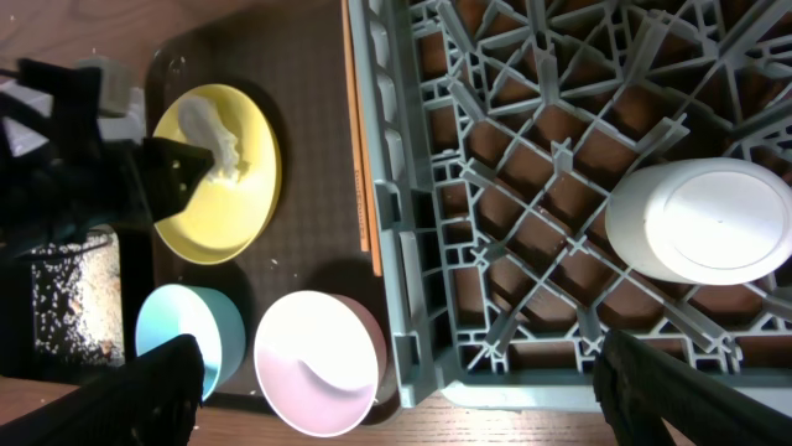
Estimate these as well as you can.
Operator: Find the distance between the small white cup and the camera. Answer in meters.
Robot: That's 0.176 meters.
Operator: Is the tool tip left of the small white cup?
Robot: yes
